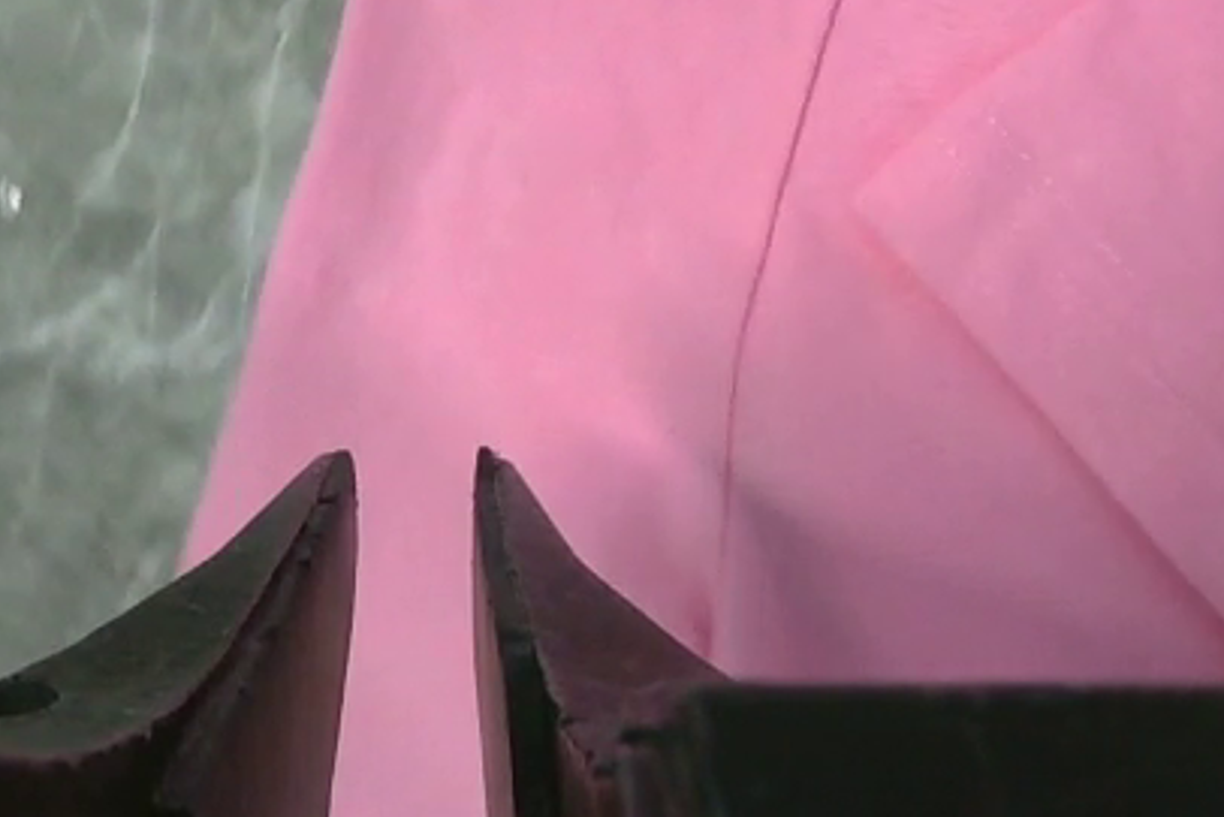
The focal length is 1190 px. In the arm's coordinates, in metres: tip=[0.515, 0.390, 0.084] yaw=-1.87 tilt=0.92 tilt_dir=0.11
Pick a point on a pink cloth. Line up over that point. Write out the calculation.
Pink cloth: at (854, 149)
Spot straight below the gripper: (580, 432)
Error right in the picture ~ 0.044 m
Error up in the picture ~ 0.044 m
Picture right, in the arm's axes = (cos(yaw), sin(yaw)) = (cos(-1.87), sin(-1.87)) = (-0.295, -0.956)
Picture up, in the arm's axes = (-sin(yaw), cos(yaw)) = (0.956, -0.295)
Move = error right * picture right + error up * picture up = 0.044 * (-0.295, -0.956) + 0.044 * (0.956, -0.295) = (0.029, -0.055) m
New position = tip + move = (0.515, 0.390) + (0.029, -0.055) = (0.544, 0.335) m
Distance to move = sqrt(0.029**2 + (-0.055)**2) = 0.062 m
Already lined up (within 0.02 m)? 0.062 >= 0.02, so no
